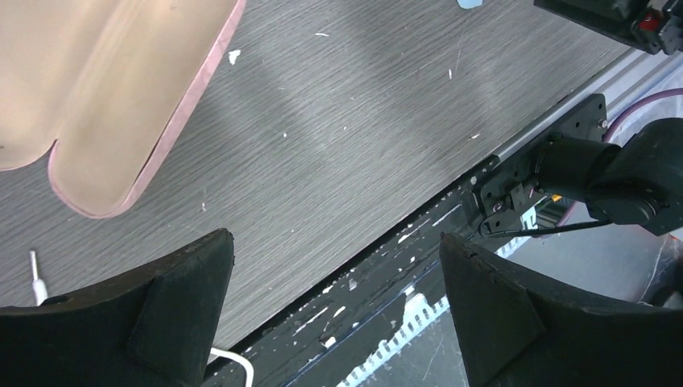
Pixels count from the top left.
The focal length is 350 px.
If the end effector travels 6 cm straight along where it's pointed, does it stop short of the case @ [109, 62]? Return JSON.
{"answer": true}
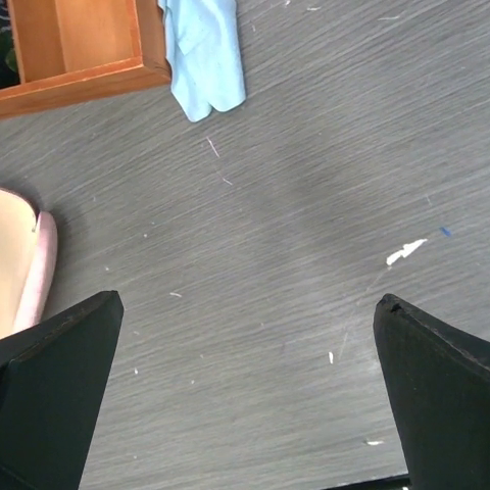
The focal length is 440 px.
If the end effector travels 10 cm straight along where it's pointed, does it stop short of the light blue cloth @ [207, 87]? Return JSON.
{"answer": true}
